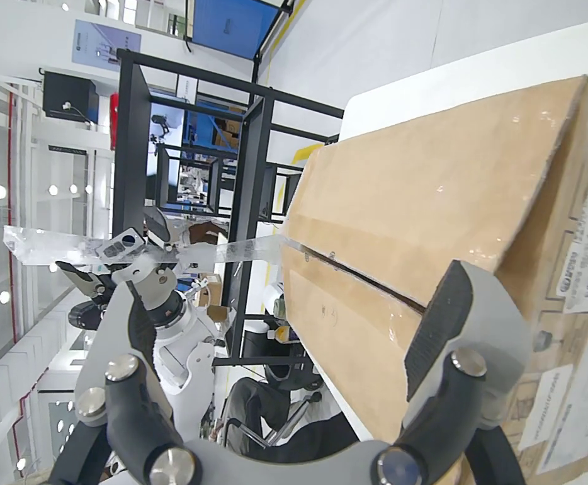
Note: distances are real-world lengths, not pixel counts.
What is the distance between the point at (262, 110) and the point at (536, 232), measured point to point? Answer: 765 mm.
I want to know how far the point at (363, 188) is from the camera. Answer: 263 mm.
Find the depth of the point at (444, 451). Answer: 59 mm.
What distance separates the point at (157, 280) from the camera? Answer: 382 mm.
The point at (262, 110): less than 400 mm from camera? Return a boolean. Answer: False
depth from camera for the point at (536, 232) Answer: 132 mm.
